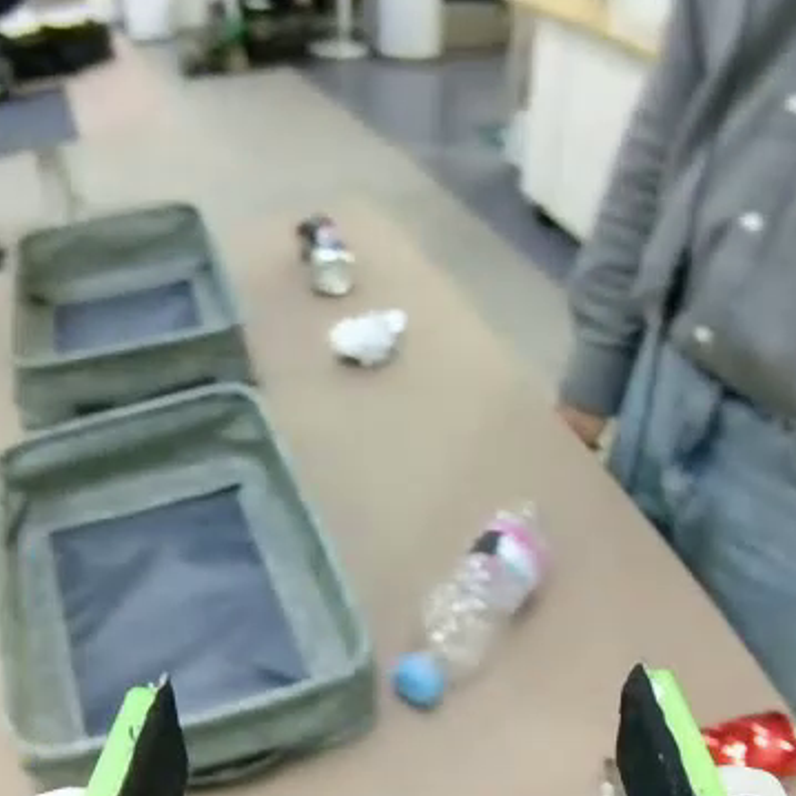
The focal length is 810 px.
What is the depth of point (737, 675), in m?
0.52
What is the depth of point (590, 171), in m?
2.68
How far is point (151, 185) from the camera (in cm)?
339.6
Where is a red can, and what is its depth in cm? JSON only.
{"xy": [763, 741], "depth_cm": 42.9}
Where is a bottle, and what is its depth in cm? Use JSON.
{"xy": [502, 566], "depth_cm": 53.6}
